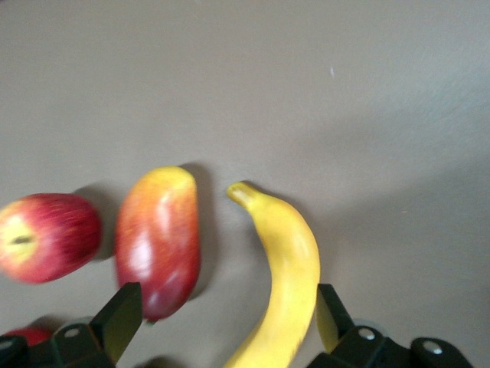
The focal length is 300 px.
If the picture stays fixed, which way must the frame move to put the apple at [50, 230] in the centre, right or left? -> Left
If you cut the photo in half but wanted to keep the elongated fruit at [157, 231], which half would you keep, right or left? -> Left
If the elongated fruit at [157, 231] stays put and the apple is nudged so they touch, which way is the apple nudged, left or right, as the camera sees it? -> Right
